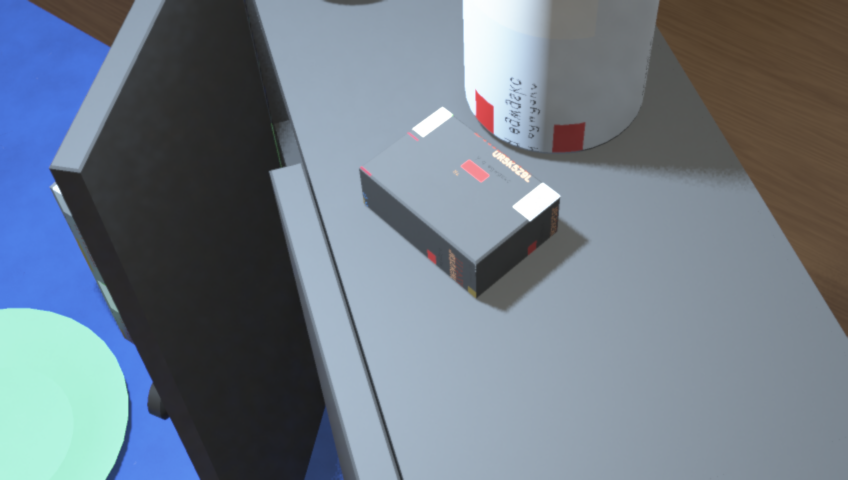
Checking: how far is the box located at column 460, row 201 from my camera right now?
A. 16.4 inches B. 31.0 inches C. 58.5 inches
=> A
What's nearer the camera in this picture, the surface at column 826, row 282 or the surface at column 126, row 450?
A. the surface at column 126, row 450 B. the surface at column 826, row 282
=> A
How far is the surface at column 91, row 314 from me, looking through this camera?
A. 23.0 inches B. 7.2 inches C. 12.9 inches D. 41.1 inches
=> D
please estimate depth for the surface at column 195, row 0
A. 43.8 inches B. 22.1 inches
=> B
Compute the depth of the surface at column 246, row 418 in camera coordinates.
A. 29.4 inches B. 14.7 inches C. 20.8 inches D. 10.3 inches
=> A
The surface at column 744, row 59 is how far from the camera?
A. 41.5 inches B. 9.1 inches C. 88.7 inches D. 19.4 inches
=> C
What's the camera's distance to the surface at column 794, row 1?
A. 92.3 inches B. 44.4 inches
=> A
Tell me the distance between the surface at column 195, row 0 and the surface at column 246, row 418.
A. 11.8 inches B. 19.4 inches
=> A
